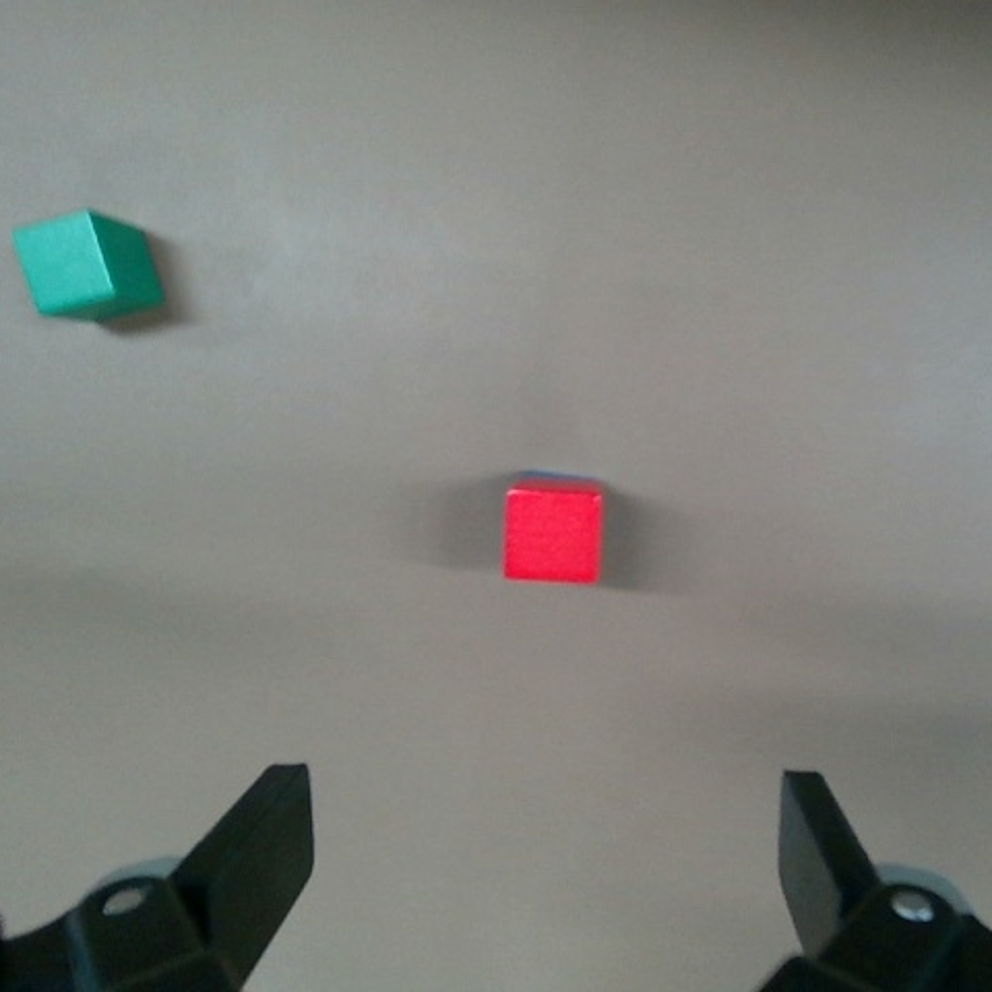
**How do I get my jaws over to the cube at (85, 259)? Need all three directions.**
Left 11.1 inches / up 6.4 inches / forward 12.2 inches

